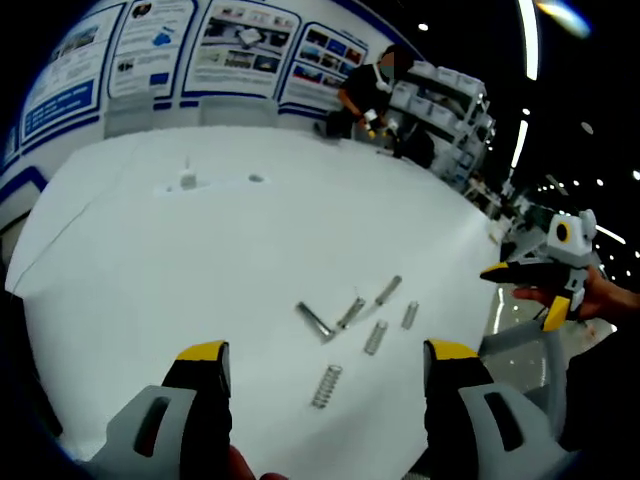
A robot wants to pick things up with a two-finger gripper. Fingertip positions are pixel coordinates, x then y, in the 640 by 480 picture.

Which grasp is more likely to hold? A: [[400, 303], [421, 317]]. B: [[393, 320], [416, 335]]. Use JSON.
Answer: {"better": "A", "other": "slips"}

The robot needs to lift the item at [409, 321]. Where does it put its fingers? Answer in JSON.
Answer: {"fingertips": [[400, 309], [418, 322]]}

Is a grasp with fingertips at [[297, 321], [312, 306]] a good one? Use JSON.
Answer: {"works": true}

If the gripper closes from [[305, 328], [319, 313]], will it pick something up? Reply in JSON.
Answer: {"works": true}

